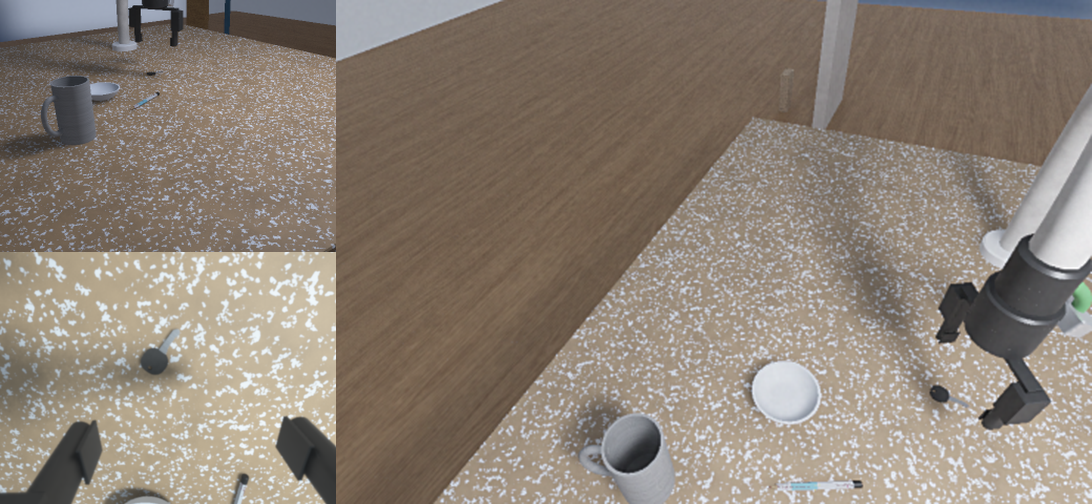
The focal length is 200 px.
Camera-to-key at pixel column 158, row 356 range in centimetres?
The depth is 18.0 cm.
How far does the spot at column 275, row 254 lie from the point of view of this shot in centimetres?
I'd estimate 14.8 cm.
The spot at column 275, row 254 to the key at pixel column 158, row 356, how far in centimetres?
Somewhere around 11.7 cm.
What is the Euclidean distance between the spot at column 4, row 359 and the spot at column 288, row 387 in centimetres?
I get 26.9 cm.
The spot at column 282, row 410 — depth in centimetres?
I'd estimate 20.4 cm.
Can you tell how far the spot at column 322, row 415 is from the camera in centimetres?
20.5 cm from the camera.
